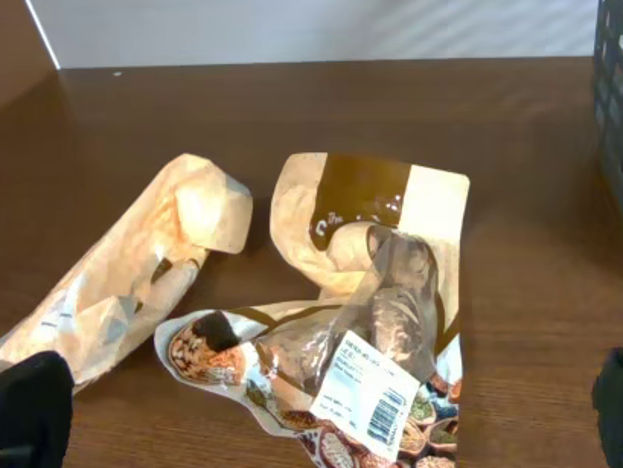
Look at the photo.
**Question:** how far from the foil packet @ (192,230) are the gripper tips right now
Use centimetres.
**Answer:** 26.0 cm

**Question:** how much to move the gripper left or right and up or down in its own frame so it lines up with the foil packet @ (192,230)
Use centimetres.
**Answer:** 10.7 cm to the left and 9.0 cm down

